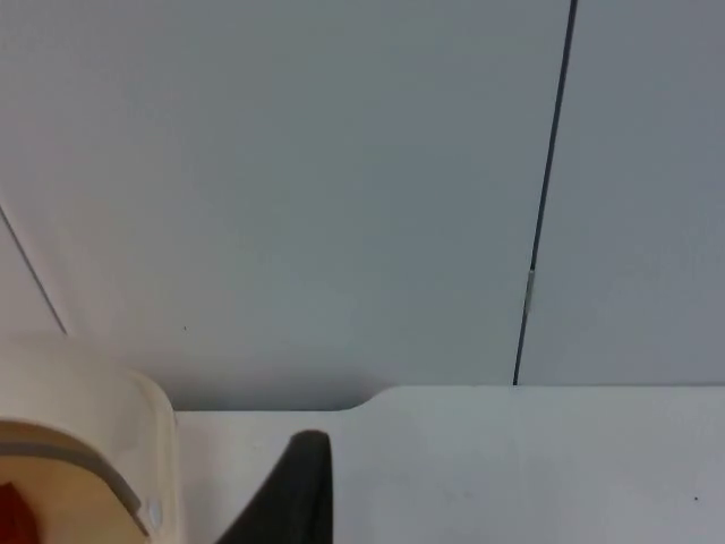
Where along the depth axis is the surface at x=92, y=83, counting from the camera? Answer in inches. 17.5 in or so.
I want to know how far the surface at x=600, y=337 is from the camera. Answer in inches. Its depth is about 23.2 in.
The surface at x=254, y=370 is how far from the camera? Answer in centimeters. That's 64.5 cm.
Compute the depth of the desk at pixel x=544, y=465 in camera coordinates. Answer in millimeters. Roughly 578 mm.
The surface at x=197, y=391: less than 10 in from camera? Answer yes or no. no
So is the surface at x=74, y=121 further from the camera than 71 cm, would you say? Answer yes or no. no
